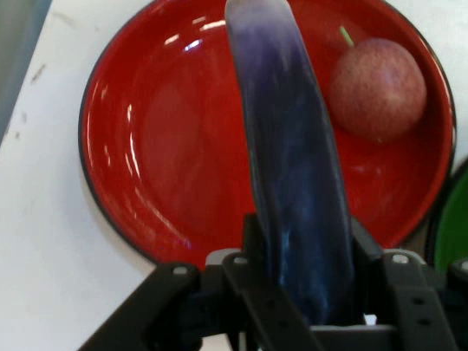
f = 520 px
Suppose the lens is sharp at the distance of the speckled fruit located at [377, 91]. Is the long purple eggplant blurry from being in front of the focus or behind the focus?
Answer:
in front of the focus
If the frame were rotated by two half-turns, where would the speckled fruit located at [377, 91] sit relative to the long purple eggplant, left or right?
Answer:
right
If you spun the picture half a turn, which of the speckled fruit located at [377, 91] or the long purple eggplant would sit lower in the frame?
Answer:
the speckled fruit
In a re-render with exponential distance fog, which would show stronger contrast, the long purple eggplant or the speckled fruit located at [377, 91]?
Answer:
the long purple eggplant
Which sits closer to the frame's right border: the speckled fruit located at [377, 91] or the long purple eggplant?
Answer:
the speckled fruit
